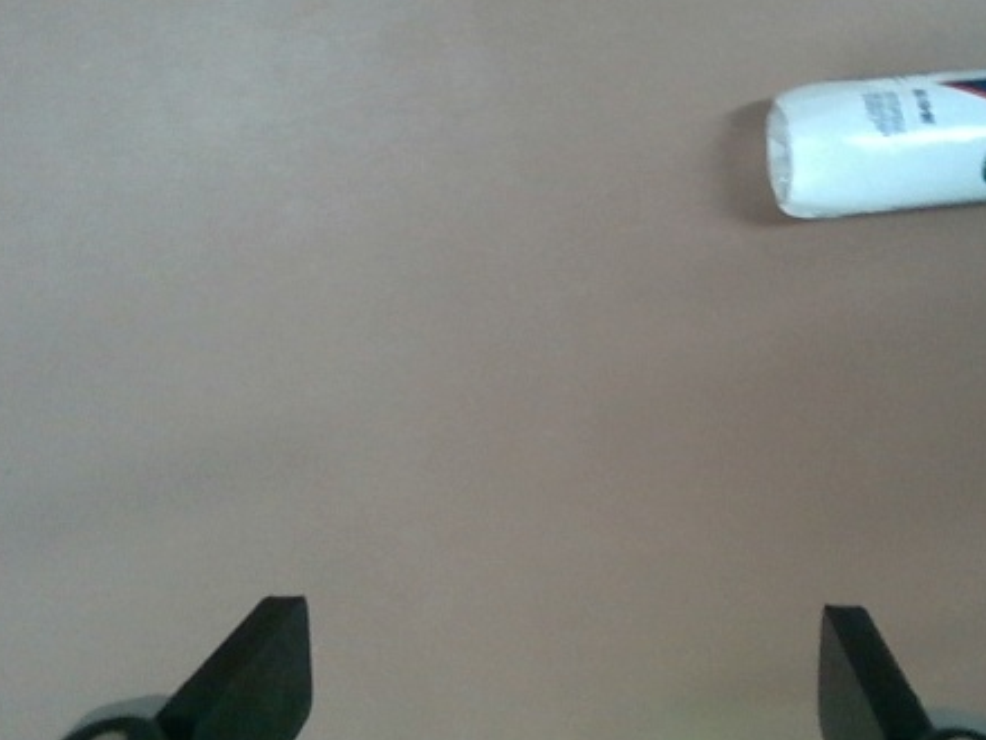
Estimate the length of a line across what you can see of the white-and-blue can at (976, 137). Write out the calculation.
Actual size: about 6.8 cm
Edge pixels: (970, 75), (983, 200)
Size in pixels = sqrt((983 - 970)^2 + (200 - 75)^2) = 126 px
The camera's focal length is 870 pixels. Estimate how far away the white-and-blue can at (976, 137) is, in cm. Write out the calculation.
Distance = focal length * actual size / size in pixels = 870 * 6.8 / 126 = 47.0 cm
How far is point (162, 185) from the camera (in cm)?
52.2
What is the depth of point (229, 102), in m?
0.511
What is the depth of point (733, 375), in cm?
57.4
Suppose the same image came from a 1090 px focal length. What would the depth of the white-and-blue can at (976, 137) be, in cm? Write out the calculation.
Distance = focal length * actual size / size in pixels = 1090 * 6.8 / 126 = 58.8 cm
